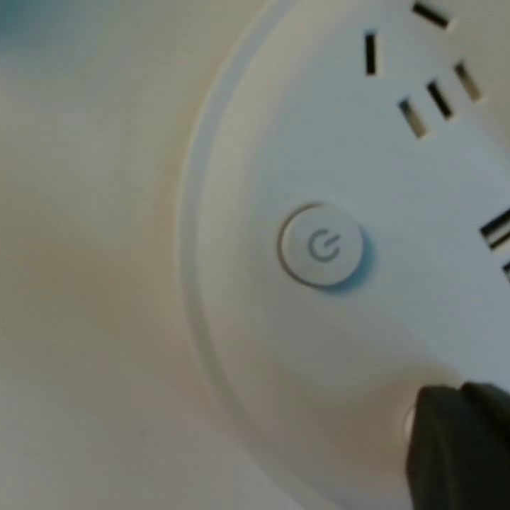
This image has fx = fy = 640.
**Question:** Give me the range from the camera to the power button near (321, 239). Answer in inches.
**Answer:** 4.6 in

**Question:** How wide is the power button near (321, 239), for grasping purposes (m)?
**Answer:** 0.015 m

